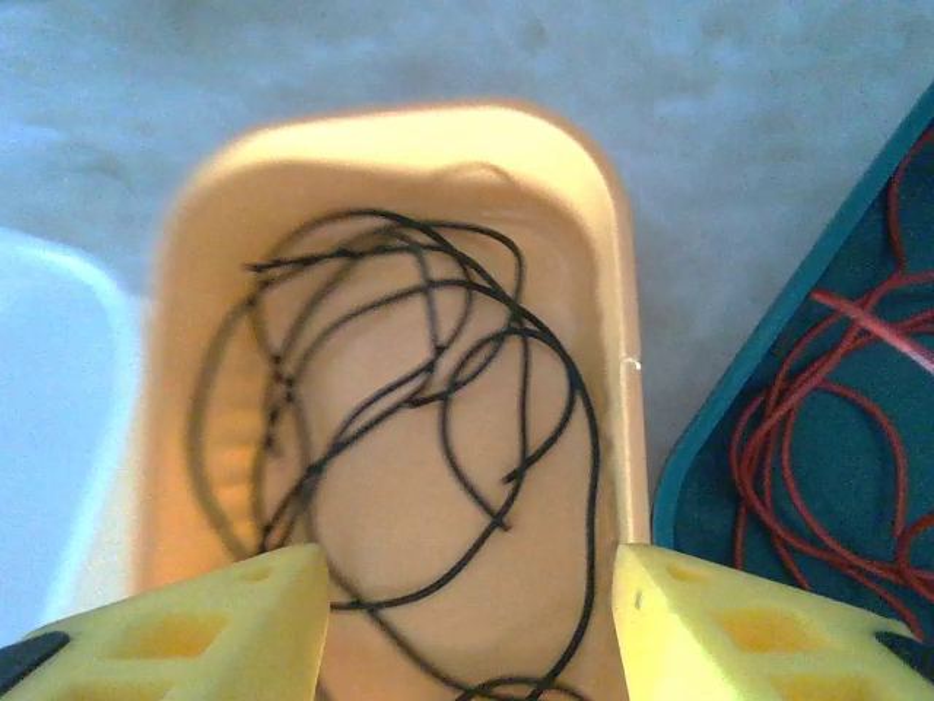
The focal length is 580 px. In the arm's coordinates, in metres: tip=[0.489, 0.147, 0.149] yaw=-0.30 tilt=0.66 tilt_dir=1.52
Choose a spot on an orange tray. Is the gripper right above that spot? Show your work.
Orange tray: pixel (625, 336)
Spot straight below the gripper: (534, 510)
Error right in the picture ≈ 0.033 m
Error up in the picture ≈ 0.054 m
Picture right, in the arm's axes = (cos(yaw), sin(yaw)) = (cos(-0.30), sin(-0.30)) = (0.955, -0.296)
Picture up, in the arm's axes = (-sin(yaw), cos(yaw)) = (0.296, 0.955)
Move = error right · picture right + error up · picture up = 0.033 · (0.955, -0.296) + 0.054 · (0.296, 0.955) = (0.047, 0.042) m
Target = tip + move = (0.489, 0.147) + (0.047, 0.042) = (0.536, 0.189) m
Distance to move = √(0.047² + 0.042²) = 0.063 m
Lined up (within 0.02 m)? 0.063 ≥ 0.02, so no
